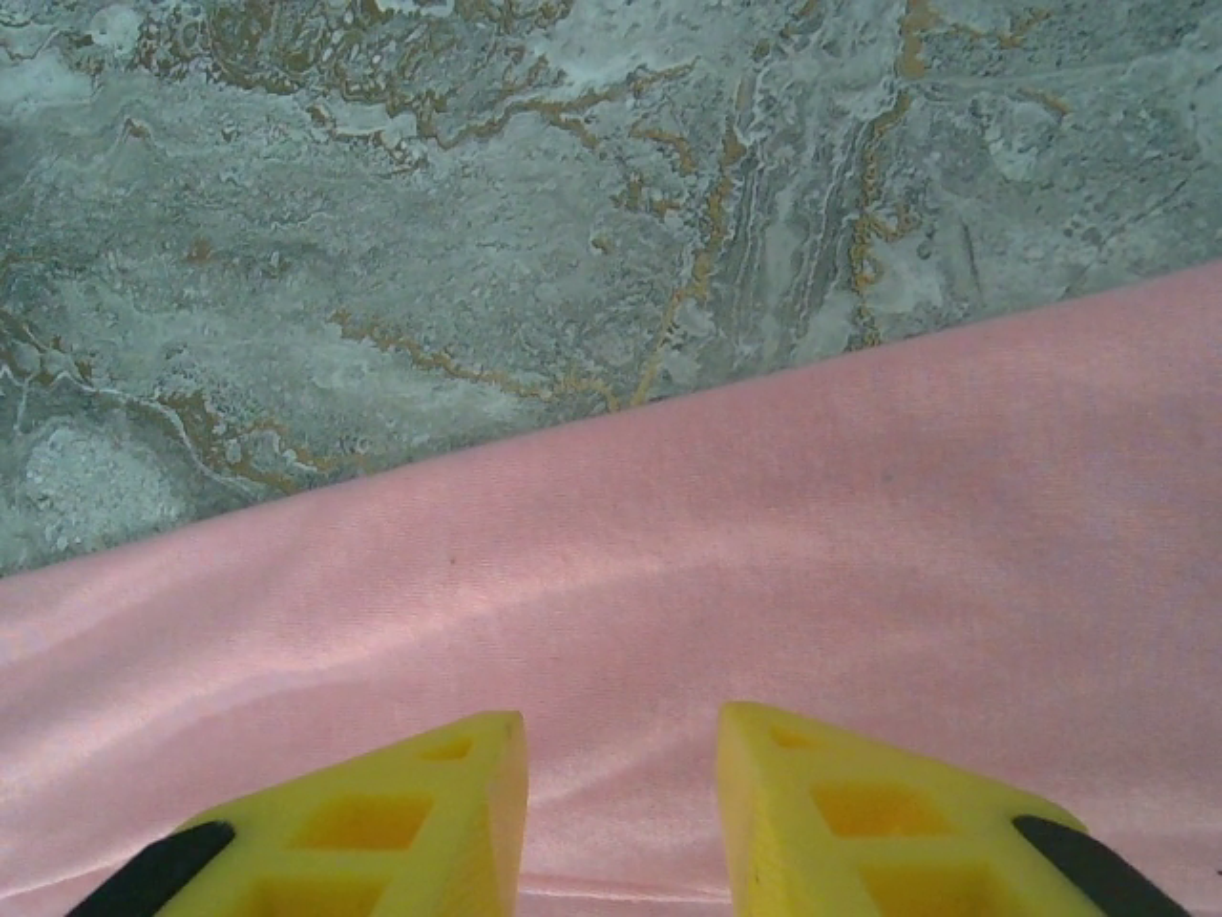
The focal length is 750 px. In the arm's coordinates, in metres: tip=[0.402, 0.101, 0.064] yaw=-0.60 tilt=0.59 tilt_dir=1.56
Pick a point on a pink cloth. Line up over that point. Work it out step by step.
Pink cloth: at (940, 545)
Where the gripper would land: (708, 661)
Offset right in the image: about 0.040 m
Offset up in the image: about 0.021 m
Image right, in the arm's axes = (cos(yaw), sin(yaw)) = (cos(-0.60), sin(-0.60)) = (0.825, -0.565)
Image up, in the arm's axes = (-sin(yaw), cos(yaw)) = (0.565, 0.825)
Move = offset right * image right + offset up * image up = 0.040 * (0.825, -0.565) + 0.021 * (0.565, 0.825) = (0.045, -0.005) m
Target = tip + move = (0.402, 0.101) + (0.045, -0.005) = (0.447, 0.096) m
Distance to move = sqrt(0.045^2 + (-0.005)^2) = 0.045 m
Lined up to begin with (within 0.02 m)? 0.045 >= 0.02, so no
